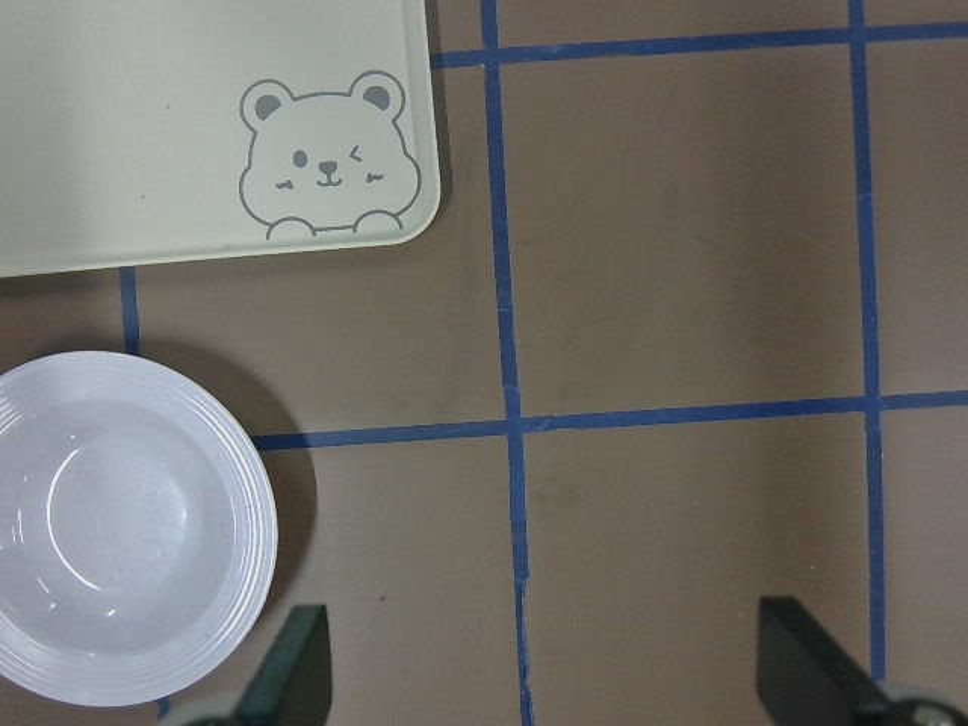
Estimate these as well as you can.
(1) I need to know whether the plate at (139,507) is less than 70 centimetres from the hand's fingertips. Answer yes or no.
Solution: Yes.
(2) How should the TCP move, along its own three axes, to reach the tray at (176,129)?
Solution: Left by 21.2 centimetres / up by 17.4 centimetres / forward by 31.0 centimetres.
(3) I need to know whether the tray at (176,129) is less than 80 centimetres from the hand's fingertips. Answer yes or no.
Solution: Yes.
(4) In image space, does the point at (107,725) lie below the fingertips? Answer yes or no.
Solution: Yes.
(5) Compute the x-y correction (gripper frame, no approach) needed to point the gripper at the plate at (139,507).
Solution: Left by 24.1 centimetres / down by 7.0 centimetres.
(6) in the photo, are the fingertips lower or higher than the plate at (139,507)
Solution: Lower.
